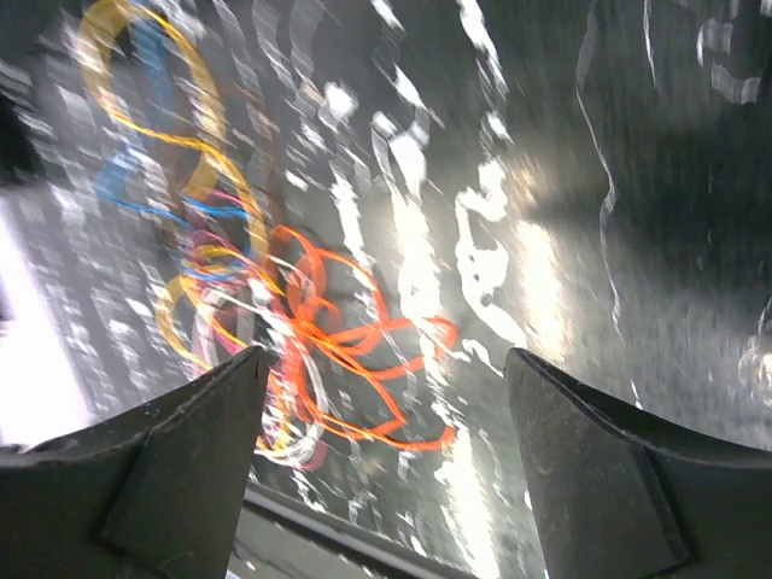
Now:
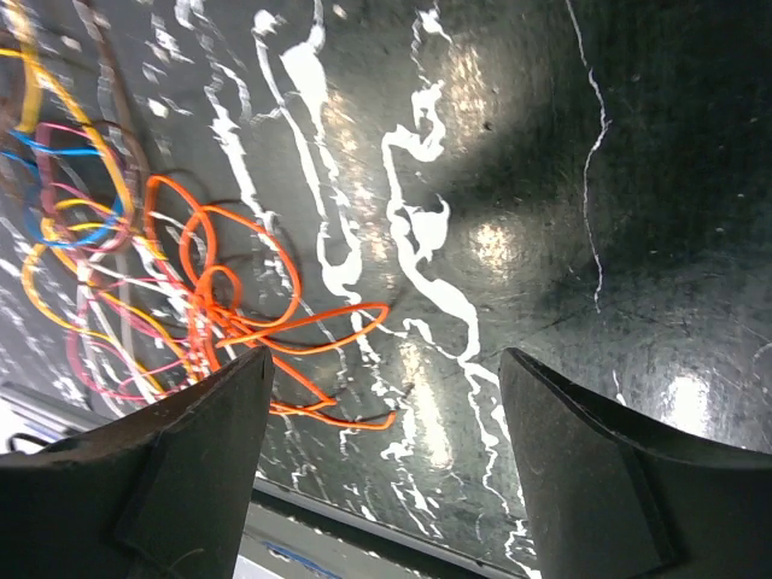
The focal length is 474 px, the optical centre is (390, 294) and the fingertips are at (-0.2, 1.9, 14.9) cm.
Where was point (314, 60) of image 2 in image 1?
[417, 151]
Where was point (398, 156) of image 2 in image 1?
[473, 216]
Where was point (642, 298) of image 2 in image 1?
[649, 319]
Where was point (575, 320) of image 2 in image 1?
[600, 338]
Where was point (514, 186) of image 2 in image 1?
[552, 235]
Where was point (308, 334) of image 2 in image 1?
[384, 359]
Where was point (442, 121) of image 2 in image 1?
[505, 193]
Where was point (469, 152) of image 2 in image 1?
[521, 212]
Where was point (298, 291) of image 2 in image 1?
[383, 319]
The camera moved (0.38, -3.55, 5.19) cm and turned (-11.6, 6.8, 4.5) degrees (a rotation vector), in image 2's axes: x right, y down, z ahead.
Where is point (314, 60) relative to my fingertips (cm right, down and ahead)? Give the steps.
Same point in image 1: (417, 151)
Lens distortion: small
With the camera's turn undone = (417, 151) rotated by (11.6, -6.8, -4.5) degrees = (344, 38)
Shift in x = 344 - 314 = 30 px
Pixels from centre = 344 - 390 = -46 px
Depth = (focal length * move right - pixels from centre * move ahead) / shift = (474 * 0.38 - (-46) * 5.19) / 30 = (180.12 - (-238.74)) / 30 = 418.86 / 30 = 14.0 cm
Right of the camera = (x - centre x) * depth / focal length = (314 - 390) * 14.0 / 474 = -2.2 cm
Down from the camera = (y - centre y) * depth / focal length = (60 - 294) * 14.0 / 474 = -6.9 cm
Offset = (right, down, depth) - fingertips = (-2.2, -6.9, 14.0) - (-0.2, 1.9, 14.9) = (-2.0, -8.8, -0.9) cm
Between the fingers? no
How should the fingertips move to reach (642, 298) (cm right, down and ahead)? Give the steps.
Same point in image 1: (649, 319)
Lens distortion: small
With the camera's turn undone = (649, 319) rotated by (11.6, -6.8, -4.5) degrees = (580, 206)
Shift in y = 206 - 298 = -92 px
Pixels from centre = 206 - 294 = -88 px
Depth = (focal length * move down - pixels from centre * move ahead) / shift = (474 * (-3.55) - (-88) * 5.19) / (-92) = (-1682.7 - (-456.72)) / (-92) = -1225.98 / (-92) = 13.3 cm
Right of the camera = (x - centre x) * depth / focal length = (642 - 390) * 13.3 / 474 = 7.1 cm
Down from the camera = (y - centre y) * depth / focal length = (298 - 294) * 13.3 / 474 = 0.1 cm
Offset = (right, down, depth) - fingertips = (7.1, 0.1, 13.3) - (-0.2, 1.9, 14.9) = (7.3, -1.8, -1.6) cm
Between the fingers? no
